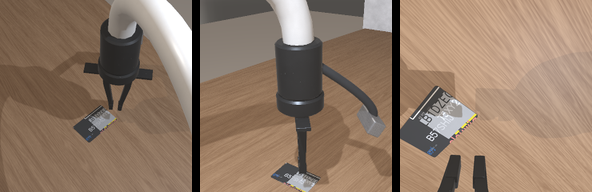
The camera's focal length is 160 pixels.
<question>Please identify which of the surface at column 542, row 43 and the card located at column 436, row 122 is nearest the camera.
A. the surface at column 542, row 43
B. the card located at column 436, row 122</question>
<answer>A</answer>
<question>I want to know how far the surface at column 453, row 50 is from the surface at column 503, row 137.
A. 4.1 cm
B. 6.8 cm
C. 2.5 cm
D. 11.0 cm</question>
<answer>D</answer>
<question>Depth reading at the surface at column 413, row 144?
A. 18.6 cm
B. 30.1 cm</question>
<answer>A</answer>
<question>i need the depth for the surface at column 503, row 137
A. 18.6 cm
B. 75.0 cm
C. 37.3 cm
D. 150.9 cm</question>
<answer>A</answer>
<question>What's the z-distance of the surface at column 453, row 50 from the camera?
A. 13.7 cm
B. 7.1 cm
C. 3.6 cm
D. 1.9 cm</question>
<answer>A</answer>
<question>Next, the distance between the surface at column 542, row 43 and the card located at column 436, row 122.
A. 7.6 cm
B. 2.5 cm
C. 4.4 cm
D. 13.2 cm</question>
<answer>D</answer>
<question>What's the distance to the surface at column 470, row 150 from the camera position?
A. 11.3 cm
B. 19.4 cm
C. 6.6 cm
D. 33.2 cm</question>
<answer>B</answer>
